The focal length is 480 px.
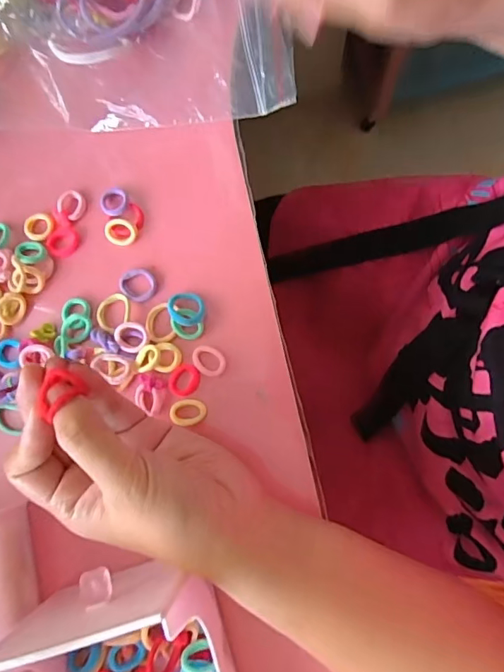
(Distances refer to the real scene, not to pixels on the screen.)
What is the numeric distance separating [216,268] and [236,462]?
0.125m

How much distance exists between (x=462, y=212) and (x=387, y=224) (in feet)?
0.258

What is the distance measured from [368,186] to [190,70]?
0.347 metres

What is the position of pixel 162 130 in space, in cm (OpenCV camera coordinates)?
(-6.0, -13.8, 32.2)

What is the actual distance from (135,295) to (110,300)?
17 millimetres

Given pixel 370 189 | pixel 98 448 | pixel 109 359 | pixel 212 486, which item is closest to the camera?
pixel 98 448

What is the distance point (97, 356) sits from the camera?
30.2cm

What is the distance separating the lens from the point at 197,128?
12.60 inches

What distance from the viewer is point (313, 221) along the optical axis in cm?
57.3

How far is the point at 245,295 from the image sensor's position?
1.014ft

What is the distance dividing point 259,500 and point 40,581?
0.150 m

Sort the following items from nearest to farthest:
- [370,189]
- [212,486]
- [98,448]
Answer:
[98,448] < [212,486] < [370,189]

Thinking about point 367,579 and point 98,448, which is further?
point 367,579

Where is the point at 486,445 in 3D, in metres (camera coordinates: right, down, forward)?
(0.174, 0.081, 0.356)

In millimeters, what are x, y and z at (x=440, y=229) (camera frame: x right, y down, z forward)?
(181, -103, 462)

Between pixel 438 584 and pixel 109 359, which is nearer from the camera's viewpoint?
pixel 438 584

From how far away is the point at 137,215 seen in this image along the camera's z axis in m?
0.317

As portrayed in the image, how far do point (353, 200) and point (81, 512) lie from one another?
46.4 centimetres

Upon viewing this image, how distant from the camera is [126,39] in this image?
1.052 feet

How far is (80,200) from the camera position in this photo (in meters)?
0.320

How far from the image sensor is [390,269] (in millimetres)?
507

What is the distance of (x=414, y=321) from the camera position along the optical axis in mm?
438

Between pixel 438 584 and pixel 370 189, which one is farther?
pixel 370 189
